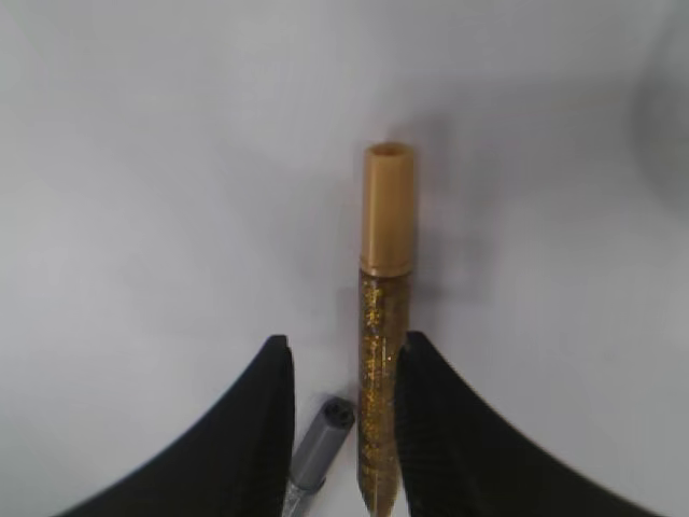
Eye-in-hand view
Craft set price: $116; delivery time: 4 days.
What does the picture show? A black two-fingered gripper is over a slim tube with an orange-gold cap and glittery contents, with a grey-capped tube beside it on a pale surface.
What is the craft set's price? $116
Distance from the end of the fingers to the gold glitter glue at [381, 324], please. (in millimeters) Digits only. 24
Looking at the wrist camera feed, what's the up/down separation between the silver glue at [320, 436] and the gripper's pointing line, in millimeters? down 52
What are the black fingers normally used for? They are used for gripping and picking up objects.
